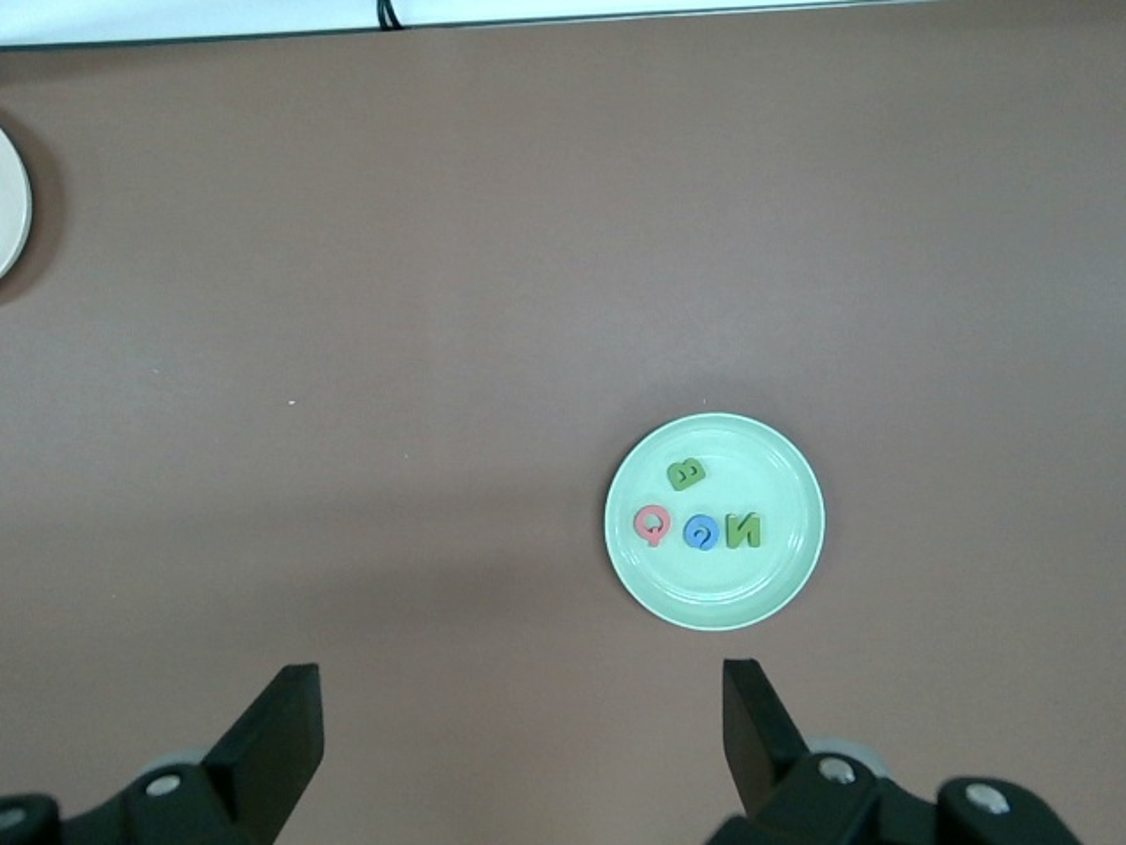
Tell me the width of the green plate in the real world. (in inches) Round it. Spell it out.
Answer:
Eight inches.
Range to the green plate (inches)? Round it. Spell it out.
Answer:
Twenty-five inches.
